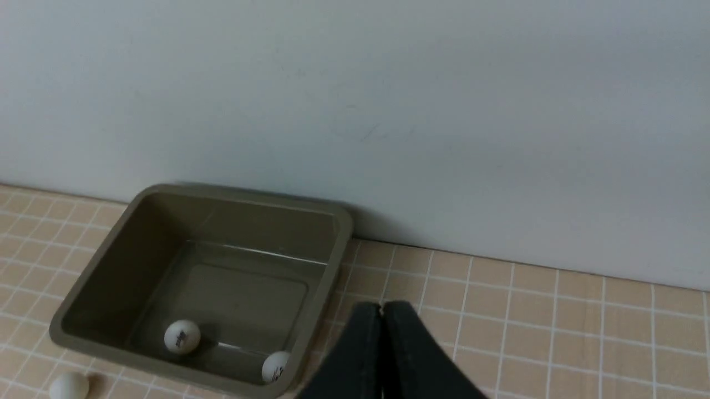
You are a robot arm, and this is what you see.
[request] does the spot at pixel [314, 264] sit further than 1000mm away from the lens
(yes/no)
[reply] no
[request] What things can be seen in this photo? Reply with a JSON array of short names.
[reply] ["dark bin", "white balls", "tiled surface", "pale wall", "black gripper"]
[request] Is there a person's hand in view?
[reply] No, there's no hand in view.
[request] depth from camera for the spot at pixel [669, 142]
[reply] Somewhere near 387mm.
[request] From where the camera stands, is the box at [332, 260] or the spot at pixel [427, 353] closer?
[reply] It looks like the spot at pixel [427, 353] is nearer.
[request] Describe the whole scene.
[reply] A dark, open bin sits on a tan tiled surface with pale grid lines, up against a plain pale wall. Two whitish balls are inside the bin and another lies outside it, near the lower left corner. A dark gripper pokes in from the bottom edge of the photo.
